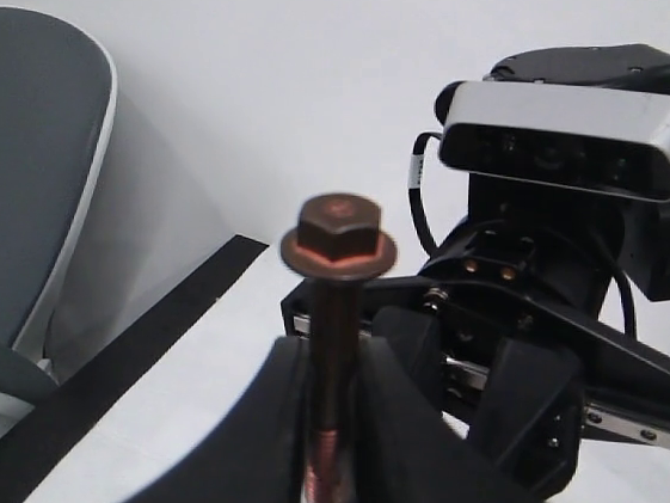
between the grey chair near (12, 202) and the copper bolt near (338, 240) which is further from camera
The grey chair
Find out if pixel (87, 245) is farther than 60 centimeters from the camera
Yes
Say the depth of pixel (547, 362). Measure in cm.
About 16.4 centimeters
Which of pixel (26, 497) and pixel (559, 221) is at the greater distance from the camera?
Pixel (26, 497)
